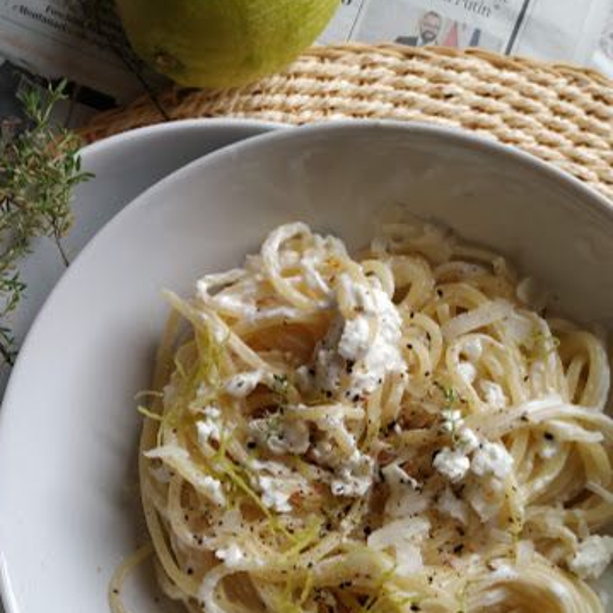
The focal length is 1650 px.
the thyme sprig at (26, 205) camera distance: 52 cm
